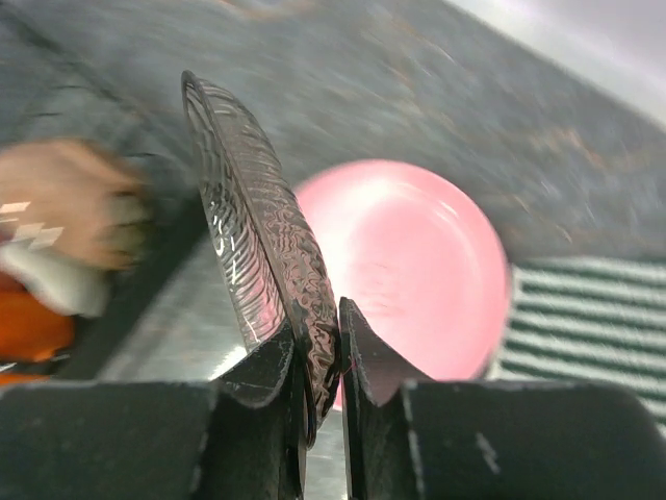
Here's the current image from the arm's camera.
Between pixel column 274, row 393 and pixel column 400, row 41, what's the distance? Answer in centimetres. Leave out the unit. 37.9
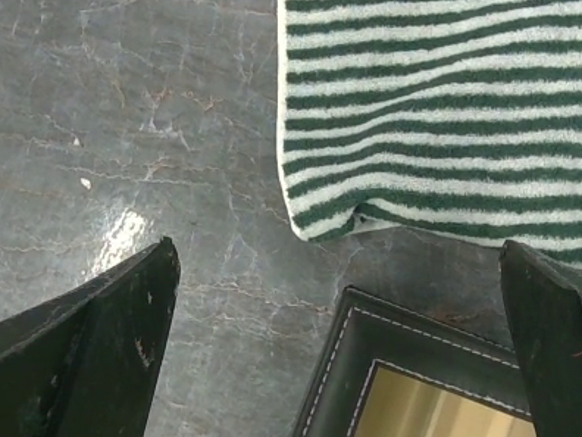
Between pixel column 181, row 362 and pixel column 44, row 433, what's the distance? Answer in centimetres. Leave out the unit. 27.3
